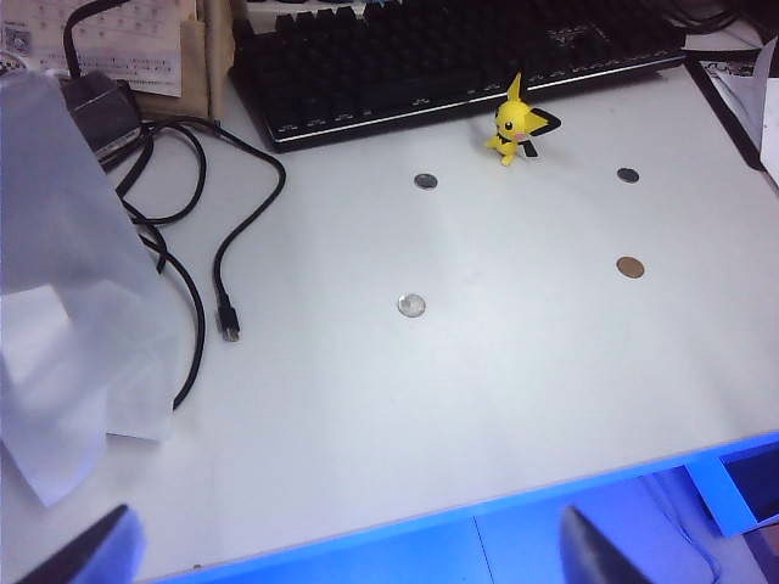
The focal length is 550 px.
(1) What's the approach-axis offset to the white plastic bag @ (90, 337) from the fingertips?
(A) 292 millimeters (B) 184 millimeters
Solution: B
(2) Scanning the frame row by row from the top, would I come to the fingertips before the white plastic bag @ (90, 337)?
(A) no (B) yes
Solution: A
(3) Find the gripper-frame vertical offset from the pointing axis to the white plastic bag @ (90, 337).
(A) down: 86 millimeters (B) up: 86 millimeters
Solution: A
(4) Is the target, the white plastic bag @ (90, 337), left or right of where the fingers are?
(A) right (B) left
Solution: B
